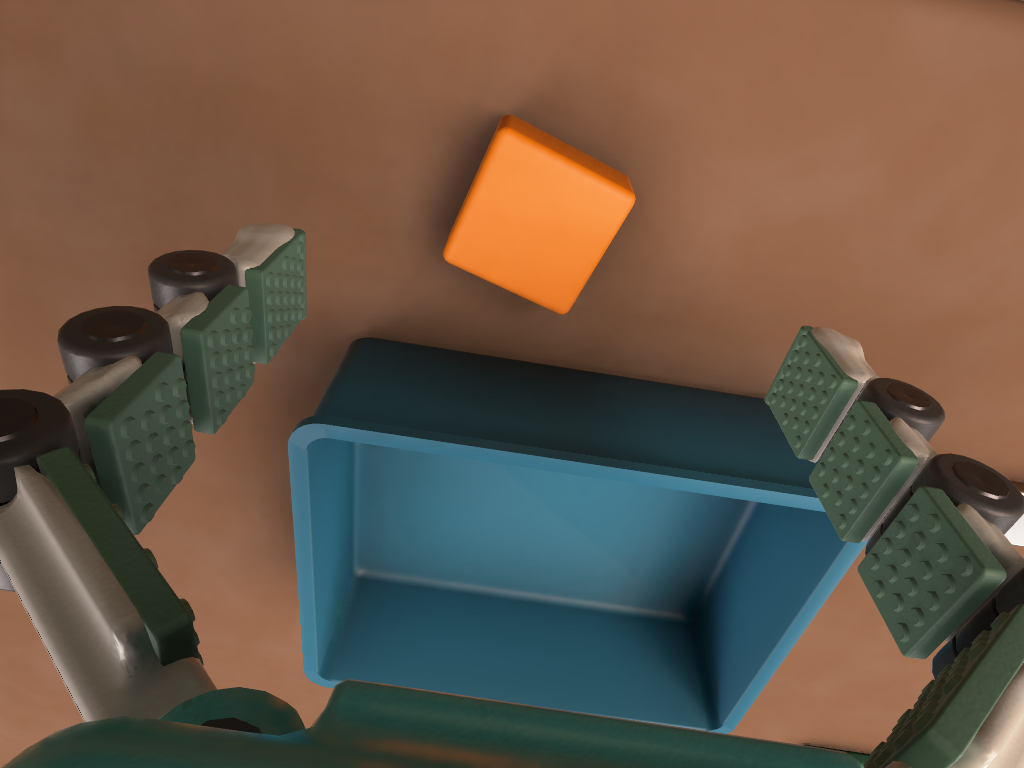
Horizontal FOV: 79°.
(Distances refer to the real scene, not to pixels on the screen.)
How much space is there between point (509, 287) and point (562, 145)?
0.148 ft

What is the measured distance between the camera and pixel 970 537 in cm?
9.2

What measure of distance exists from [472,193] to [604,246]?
43 mm

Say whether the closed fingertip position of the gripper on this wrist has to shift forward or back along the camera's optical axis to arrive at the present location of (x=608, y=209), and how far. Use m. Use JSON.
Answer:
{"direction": "forward", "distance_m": 0.032}

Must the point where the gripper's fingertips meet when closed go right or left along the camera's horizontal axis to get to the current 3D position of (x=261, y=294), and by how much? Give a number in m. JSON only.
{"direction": "left", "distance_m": 0.059}

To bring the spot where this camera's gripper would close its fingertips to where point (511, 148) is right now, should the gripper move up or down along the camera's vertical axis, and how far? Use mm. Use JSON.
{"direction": "up", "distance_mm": 50}

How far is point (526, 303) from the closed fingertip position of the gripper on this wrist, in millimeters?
76

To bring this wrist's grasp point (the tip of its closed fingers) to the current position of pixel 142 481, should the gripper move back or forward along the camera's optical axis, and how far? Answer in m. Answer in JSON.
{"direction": "back", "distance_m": 0.059}

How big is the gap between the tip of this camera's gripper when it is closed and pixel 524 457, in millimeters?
53

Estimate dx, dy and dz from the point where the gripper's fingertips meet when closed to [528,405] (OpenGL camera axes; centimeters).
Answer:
(-0.3, -2.3, -6.2)

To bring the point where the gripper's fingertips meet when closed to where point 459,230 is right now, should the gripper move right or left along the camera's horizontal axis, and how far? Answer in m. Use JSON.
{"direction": "left", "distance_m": 0.025}

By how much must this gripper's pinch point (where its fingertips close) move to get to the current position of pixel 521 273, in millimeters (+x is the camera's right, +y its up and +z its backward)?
(-6, 19, -44)

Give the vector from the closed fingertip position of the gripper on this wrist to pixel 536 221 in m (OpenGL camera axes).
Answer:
(-0.002, 0.033, -0.035)

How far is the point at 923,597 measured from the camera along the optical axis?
0.315ft

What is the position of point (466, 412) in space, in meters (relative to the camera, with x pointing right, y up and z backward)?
(-0.015, -0.009, -0.202)

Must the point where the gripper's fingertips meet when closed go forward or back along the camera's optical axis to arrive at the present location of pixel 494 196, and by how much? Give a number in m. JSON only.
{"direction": "forward", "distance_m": 0.031}

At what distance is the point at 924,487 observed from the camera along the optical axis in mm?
101

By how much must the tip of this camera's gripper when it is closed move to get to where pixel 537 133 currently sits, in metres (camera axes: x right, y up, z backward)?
(-0.002, 0.058, -0.032)

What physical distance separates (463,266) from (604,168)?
5.2 centimetres

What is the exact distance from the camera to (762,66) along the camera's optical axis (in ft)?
0.581
